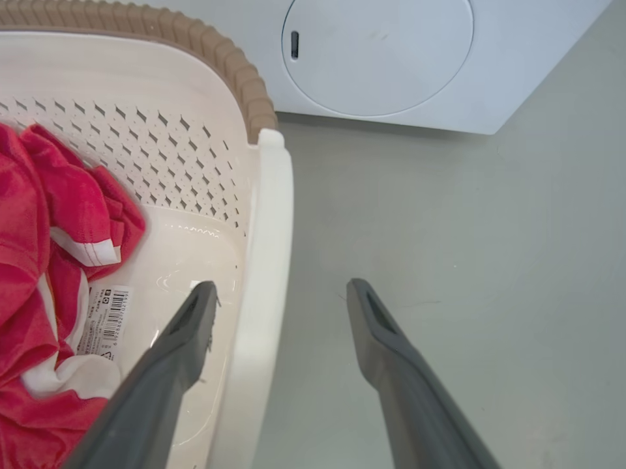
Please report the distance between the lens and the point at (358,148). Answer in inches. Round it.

Roughly 12 inches from the viewpoint.

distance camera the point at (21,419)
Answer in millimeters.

133 millimeters or so.

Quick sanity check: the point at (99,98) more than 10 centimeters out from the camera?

yes

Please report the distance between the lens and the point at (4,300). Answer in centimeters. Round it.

Depth: 14 centimeters.

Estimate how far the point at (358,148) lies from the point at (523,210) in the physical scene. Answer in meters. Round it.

Looks like 0.14 meters.

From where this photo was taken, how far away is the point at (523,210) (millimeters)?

The depth is 278 millimeters.

